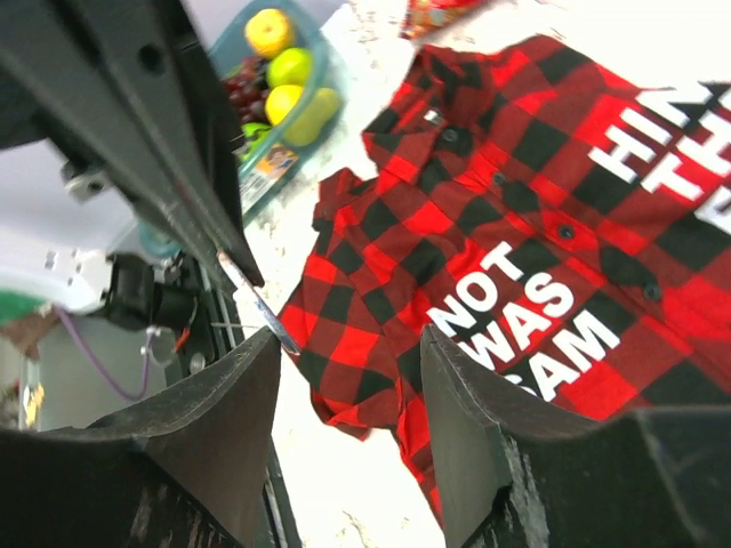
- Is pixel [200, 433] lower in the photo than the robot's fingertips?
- yes
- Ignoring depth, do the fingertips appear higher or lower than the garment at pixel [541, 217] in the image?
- lower
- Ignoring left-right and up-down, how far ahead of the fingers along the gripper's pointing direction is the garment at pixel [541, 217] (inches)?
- roughly 7.6 in
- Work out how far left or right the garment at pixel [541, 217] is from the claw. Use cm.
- right: 15.0 cm
